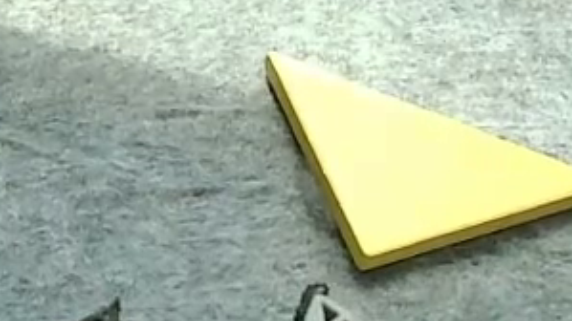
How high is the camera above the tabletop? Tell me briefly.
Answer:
The camera is at 19.7 cm.
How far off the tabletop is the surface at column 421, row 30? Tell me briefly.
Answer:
Its height is 0.0 cm.
